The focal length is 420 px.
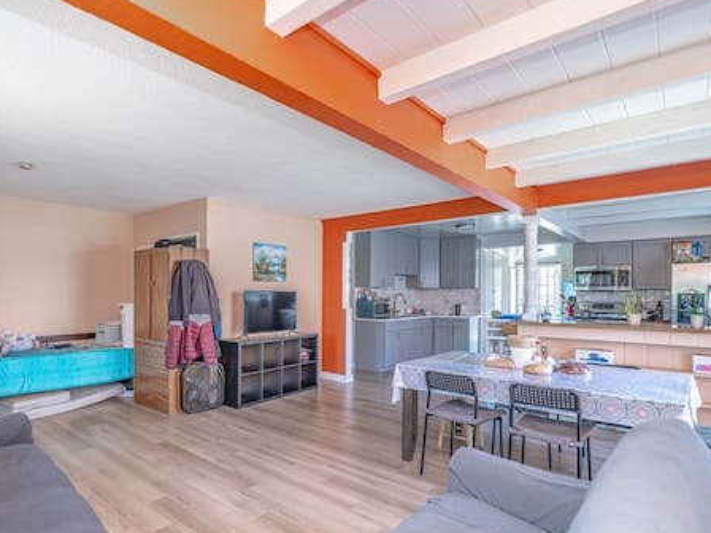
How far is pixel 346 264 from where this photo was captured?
6.28 meters

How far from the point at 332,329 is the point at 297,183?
264 centimetres

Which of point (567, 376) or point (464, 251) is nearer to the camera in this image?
point (567, 376)

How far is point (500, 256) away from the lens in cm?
882

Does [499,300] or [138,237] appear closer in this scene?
[138,237]

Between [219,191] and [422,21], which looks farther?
[219,191]

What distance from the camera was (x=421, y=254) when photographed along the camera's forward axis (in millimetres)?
8237

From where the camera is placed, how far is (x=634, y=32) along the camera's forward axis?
2.23 meters

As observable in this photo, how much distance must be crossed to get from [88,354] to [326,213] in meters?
3.57

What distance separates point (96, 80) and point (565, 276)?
807 centimetres

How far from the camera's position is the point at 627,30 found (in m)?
2.22

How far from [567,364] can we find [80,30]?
347 cm

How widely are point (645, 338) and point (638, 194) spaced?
130 cm

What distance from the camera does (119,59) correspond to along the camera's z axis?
202cm

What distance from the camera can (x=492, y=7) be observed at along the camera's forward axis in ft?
6.29

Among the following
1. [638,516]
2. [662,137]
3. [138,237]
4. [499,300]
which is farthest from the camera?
[499,300]

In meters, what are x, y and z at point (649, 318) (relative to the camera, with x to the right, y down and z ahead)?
(4.47, 0.84, 7.17)

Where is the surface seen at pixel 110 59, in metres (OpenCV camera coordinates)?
(-1.23, -1.03, 2.02)

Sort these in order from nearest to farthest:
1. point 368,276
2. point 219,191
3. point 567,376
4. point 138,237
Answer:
point 567,376
point 219,191
point 138,237
point 368,276

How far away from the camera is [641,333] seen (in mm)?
4051

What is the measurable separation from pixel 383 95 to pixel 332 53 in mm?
402

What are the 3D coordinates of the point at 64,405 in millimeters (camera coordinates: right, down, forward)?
(-3184, 1515, 4106)

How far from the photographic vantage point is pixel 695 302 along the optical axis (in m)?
6.05
